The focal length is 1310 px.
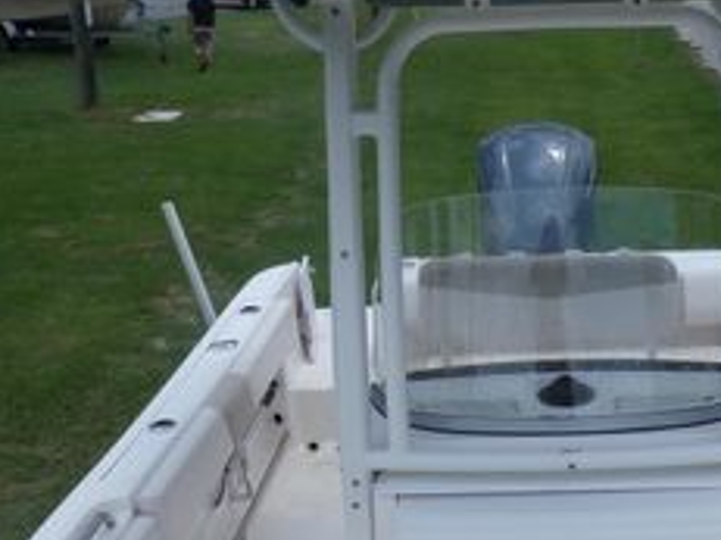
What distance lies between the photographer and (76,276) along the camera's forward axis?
9287 millimetres

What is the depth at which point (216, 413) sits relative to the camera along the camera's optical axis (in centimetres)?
364

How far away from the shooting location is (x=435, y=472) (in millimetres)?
2019

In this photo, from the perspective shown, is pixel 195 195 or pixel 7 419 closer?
pixel 7 419

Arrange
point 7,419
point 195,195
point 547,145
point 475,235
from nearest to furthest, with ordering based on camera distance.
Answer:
point 475,235
point 547,145
point 7,419
point 195,195

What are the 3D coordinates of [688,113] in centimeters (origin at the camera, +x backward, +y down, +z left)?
(-223, -27, -56)

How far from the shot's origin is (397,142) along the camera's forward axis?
7.03 ft

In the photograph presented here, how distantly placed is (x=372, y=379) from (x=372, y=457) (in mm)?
210

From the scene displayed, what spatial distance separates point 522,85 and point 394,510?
1084mm

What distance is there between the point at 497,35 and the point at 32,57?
23.3 metres

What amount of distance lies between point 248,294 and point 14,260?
5.39 m

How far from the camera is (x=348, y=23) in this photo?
1915mm

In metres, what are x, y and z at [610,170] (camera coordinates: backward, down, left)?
(-2.87, -0.22, -0.55)

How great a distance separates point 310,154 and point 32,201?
2.81 meters

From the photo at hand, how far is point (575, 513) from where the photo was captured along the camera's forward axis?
1.98 meters

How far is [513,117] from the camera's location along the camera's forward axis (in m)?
2.84

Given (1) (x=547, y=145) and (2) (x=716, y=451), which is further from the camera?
(1) (x=547, y=145)

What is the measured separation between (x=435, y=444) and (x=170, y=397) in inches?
70.7

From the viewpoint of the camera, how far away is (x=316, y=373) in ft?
15.5

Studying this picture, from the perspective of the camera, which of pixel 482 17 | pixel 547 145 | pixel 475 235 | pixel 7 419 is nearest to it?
pixel 482 17

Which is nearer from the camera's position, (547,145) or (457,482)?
(457,482)

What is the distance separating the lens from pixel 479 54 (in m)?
2.29

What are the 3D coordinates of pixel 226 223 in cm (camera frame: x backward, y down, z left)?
(-1053, -35, 103)
